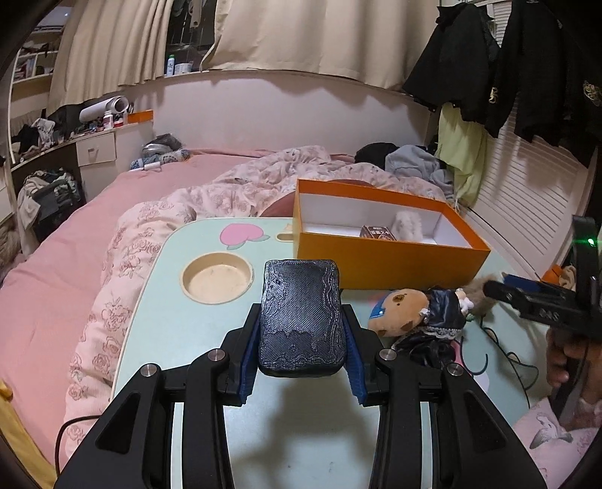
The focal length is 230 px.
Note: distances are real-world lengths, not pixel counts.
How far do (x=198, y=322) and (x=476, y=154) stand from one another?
4.005ft

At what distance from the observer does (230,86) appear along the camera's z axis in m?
1.10

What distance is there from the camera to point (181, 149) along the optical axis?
1195 mm

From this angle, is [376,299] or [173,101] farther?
[173,101]

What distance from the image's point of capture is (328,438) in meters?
0.12

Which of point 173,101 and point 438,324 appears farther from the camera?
point 173,101

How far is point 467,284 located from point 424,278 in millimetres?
68

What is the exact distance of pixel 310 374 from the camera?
8.9cm

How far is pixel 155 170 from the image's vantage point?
3.444ft

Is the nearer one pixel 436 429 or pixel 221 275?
pixel 436 429

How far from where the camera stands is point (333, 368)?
0.291 feet

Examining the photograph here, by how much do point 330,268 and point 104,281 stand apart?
1.249ft

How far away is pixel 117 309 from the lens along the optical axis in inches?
8.20

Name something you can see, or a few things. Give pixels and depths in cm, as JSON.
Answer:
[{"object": "dark blue embossed rectangular case", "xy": [301, 316], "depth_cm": 10.2}, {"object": "mint-green bed table", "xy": [169, 339], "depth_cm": 16.5}, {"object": "orange cardboard box", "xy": [387, 260], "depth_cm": 21.0}]

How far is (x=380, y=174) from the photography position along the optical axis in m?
1.10

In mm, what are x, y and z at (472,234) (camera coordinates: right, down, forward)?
(235, -24, 250)

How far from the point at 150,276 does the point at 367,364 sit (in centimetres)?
23.9

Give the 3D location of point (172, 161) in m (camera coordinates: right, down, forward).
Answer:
(-0.765, -0.546, 1.176)
